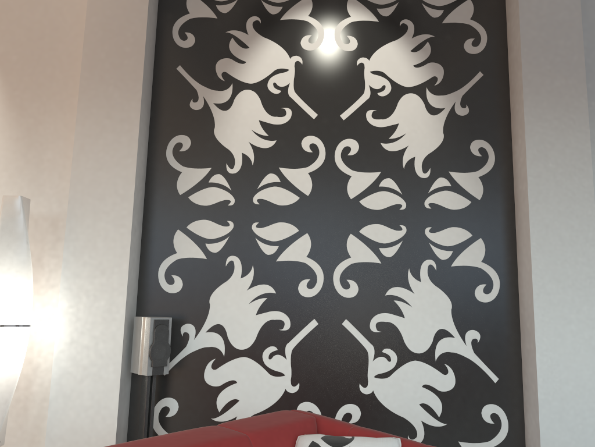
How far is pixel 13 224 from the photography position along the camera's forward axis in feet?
9.51

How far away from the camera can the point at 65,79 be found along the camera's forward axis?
3.48 m

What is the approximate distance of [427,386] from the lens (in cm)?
315

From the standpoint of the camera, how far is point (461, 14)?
354 centimetres

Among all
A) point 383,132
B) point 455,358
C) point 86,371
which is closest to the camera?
point 86,371

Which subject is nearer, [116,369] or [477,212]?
[116,369]

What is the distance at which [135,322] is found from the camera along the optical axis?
10.1ft

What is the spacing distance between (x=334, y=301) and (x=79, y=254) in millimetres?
1573

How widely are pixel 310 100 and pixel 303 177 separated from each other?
0.53 m

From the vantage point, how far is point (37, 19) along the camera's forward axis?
11.7ft

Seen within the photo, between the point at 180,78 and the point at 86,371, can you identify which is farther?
the point at 180,78

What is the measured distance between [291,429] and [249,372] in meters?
1.16

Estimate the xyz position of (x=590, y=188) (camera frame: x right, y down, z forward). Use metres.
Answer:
(1.78, -0.21, 3.14)

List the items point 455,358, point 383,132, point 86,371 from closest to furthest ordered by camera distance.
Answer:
1. point 86,371
2. point 455,358
3. point 383,132

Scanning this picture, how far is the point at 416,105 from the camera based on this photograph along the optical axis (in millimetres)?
3439

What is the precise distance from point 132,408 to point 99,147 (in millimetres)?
1612

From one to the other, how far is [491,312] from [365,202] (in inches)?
41.0

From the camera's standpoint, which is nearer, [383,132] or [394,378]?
[394,378]

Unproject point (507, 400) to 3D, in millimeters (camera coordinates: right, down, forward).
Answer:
(1278, 1077, 3135)

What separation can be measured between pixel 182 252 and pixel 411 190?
1.53 m

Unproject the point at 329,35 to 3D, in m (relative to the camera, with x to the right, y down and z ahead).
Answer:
(0.22, -1.29, 3.52)

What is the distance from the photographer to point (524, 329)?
3.14 meters

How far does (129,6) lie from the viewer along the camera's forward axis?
11.0 ft
